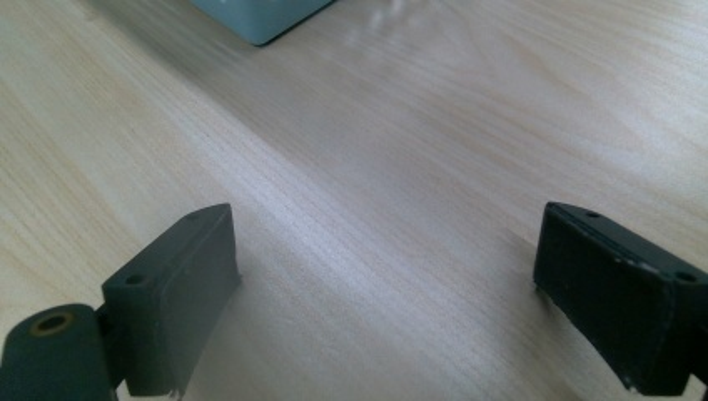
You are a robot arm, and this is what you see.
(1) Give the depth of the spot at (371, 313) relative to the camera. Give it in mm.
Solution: 97mm
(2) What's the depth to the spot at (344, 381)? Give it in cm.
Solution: 9cm
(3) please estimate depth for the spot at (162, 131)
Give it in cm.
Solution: 13cm
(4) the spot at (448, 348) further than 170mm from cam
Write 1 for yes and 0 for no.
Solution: 0
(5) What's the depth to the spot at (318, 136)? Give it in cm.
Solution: 13cm
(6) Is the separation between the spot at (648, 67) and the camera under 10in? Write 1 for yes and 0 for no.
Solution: 1
